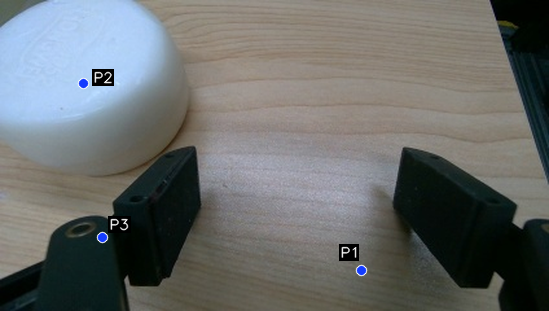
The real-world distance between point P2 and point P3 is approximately 2.1 inches.
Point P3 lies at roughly 2.2 inches from the camera.
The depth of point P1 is 3.7 inches.
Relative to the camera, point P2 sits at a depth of 3.3 inches.
